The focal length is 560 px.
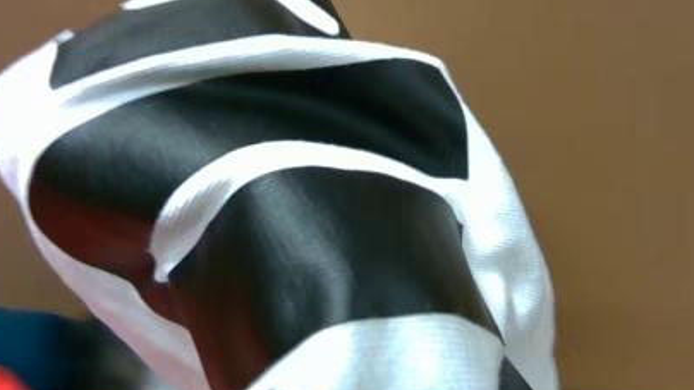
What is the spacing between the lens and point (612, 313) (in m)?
0.30

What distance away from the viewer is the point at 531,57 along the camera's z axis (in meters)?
0.22

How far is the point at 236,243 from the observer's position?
0.281 ft

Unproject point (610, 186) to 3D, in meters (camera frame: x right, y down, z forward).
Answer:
(0.125, -0.004, 0.251)

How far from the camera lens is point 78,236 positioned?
4.03 inches

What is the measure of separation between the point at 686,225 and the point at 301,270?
253 millimetres

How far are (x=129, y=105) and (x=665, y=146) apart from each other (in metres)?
0.23

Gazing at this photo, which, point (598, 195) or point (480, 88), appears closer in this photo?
point (480, 88)

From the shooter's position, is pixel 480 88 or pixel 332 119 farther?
pixel 480 88

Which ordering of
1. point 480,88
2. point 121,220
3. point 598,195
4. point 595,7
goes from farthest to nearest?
point 598,195 > point 480,88 > point 595,7 > point 121,220

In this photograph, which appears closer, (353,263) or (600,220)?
(353,263)

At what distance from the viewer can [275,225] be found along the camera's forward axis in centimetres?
8.2

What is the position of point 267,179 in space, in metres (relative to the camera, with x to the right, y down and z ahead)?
(-0.012, -0.002, 0.086)

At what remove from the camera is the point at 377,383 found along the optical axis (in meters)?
0.07

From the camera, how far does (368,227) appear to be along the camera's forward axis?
8.2 cm

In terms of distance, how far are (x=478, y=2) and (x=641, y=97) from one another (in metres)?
0.08

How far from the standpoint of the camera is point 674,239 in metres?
0.27

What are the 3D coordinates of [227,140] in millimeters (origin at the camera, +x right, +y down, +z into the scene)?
(-19, -9, 92)

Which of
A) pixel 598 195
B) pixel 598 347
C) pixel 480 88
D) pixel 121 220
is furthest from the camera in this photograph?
pixel 598 347

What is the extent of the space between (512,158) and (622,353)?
0.17 metres

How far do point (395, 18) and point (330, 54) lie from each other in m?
0.13

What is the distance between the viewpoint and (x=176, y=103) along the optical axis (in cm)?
9.6
